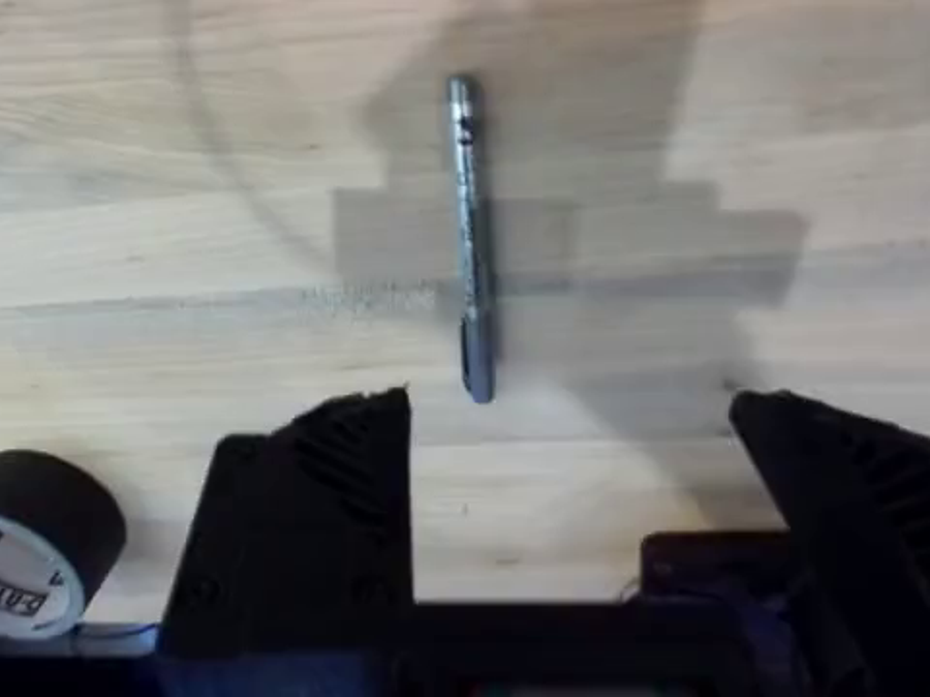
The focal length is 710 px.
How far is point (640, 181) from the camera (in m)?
0.277
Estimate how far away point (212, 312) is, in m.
0.330
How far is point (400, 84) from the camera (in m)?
0.269
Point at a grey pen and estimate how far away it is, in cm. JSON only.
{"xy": [464, 88], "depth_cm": 26.0}
